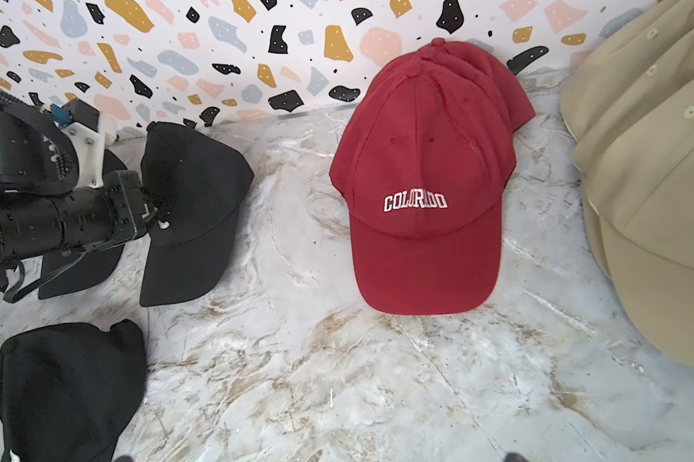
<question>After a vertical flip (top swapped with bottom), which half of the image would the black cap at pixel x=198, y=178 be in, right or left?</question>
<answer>left</answer>
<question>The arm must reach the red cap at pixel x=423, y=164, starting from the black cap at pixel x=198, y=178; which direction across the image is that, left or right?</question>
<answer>right</answer>
